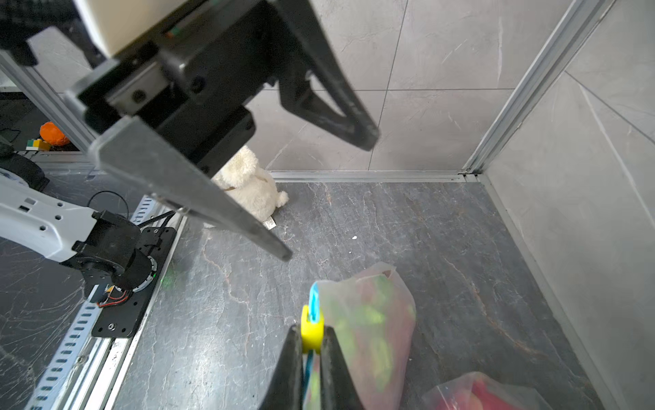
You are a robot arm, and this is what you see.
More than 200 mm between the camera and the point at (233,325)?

Yep.

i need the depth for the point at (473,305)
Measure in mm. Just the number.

399

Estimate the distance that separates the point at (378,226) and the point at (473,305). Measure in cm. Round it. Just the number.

21

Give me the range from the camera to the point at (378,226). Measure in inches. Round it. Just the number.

19

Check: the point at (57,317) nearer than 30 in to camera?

Yep.

